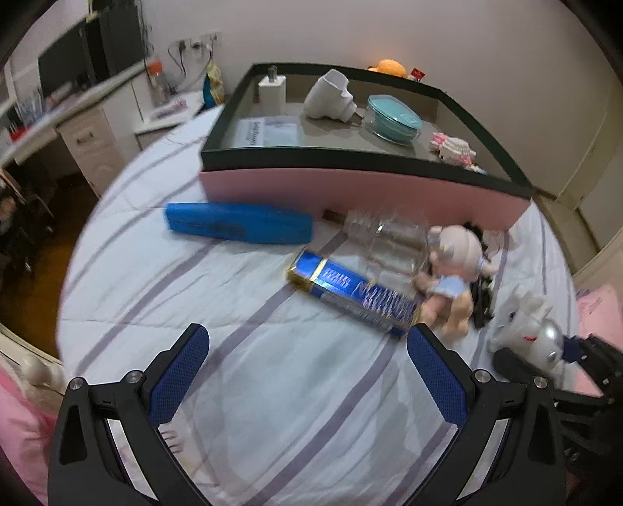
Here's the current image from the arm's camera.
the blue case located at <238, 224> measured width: 25 millimeters
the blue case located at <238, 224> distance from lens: 146 millimeters
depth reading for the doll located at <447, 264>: 134 millimeters
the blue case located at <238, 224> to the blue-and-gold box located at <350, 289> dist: 79 millimeters
